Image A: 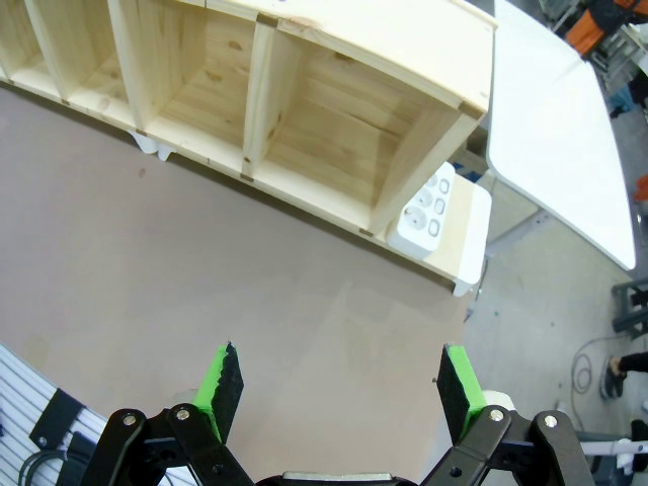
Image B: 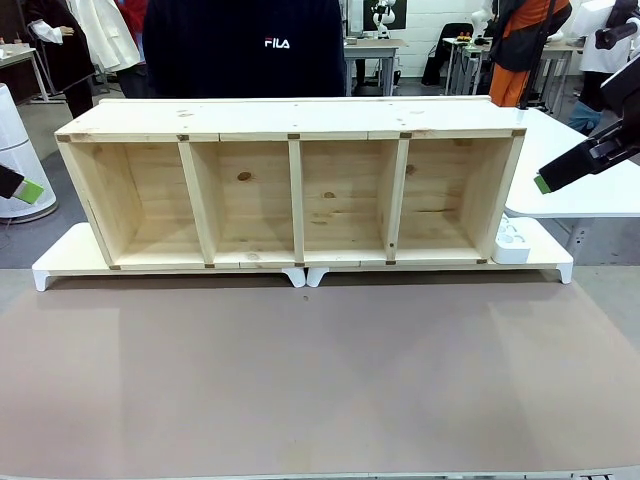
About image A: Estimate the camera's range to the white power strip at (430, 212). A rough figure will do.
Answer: 21 inches
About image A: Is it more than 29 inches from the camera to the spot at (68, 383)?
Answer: no
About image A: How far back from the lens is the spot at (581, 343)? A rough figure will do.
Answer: 70 inches
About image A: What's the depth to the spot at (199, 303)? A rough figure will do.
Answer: 20 inches
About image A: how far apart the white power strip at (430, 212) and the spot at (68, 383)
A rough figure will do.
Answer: 23 inches
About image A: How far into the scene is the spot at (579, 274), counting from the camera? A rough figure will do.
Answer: 77 inches
